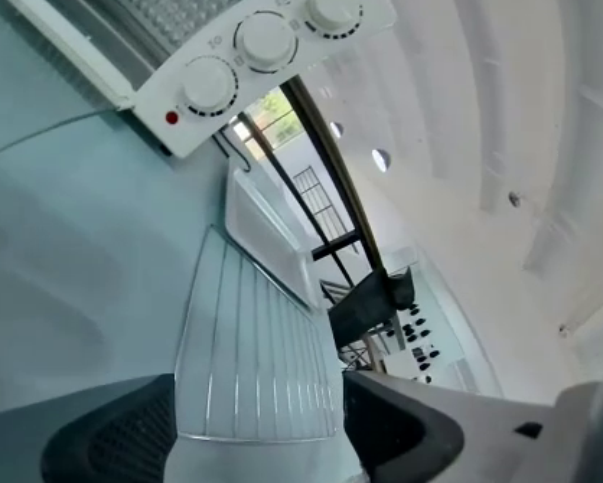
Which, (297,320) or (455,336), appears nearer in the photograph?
(297,320)

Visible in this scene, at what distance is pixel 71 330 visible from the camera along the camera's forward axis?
6.8 cm

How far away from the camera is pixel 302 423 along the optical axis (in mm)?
224

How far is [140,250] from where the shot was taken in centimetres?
13.9

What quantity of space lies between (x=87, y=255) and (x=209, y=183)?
22.8 centimetres

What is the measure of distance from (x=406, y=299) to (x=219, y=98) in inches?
56.97

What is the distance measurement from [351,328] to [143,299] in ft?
4.482

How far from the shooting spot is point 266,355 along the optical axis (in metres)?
0.229

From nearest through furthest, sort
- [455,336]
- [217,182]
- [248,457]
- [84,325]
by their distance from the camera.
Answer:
[84,325]
[248,457]
[217,182]
[455,336]

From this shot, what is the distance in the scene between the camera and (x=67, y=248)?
8.4 cm

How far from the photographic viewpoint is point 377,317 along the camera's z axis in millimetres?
1377

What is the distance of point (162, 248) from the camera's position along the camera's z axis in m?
0.161

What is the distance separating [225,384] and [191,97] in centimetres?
24.9

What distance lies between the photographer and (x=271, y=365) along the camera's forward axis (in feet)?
0.750

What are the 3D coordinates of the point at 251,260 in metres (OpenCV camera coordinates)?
(-0.072, 0.027, 0.309)

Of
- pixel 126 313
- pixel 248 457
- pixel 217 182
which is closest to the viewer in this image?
pixel 126 313

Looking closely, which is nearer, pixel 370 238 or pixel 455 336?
pixel 370 238

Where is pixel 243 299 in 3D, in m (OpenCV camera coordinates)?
(-0.068, 0.067, 0.243)

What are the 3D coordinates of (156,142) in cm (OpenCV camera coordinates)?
(-16.7, -12.5, 21.9)

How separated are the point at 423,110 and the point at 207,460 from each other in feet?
16.158

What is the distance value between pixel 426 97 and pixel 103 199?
4732 millimetres

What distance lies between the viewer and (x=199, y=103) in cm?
16.4

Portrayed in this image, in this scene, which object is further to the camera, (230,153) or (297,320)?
(230,153)
